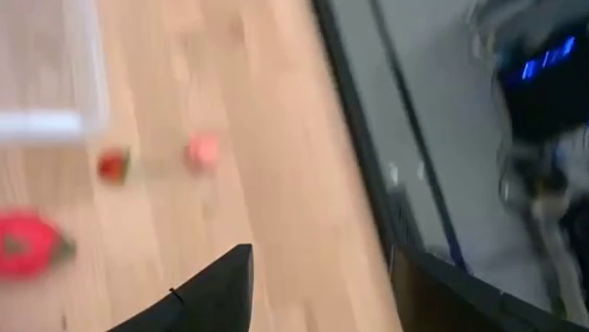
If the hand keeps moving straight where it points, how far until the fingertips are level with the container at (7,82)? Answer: 24.7 cm.
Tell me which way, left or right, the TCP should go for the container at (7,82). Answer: Left.
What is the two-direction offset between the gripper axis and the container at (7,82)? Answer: 24.8 cm to the left, 2.9 cm up.
